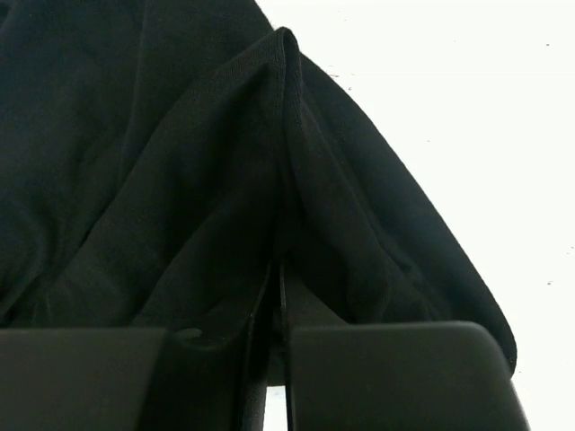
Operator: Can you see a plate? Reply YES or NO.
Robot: NO
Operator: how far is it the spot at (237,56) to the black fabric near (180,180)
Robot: roughly 0.053m
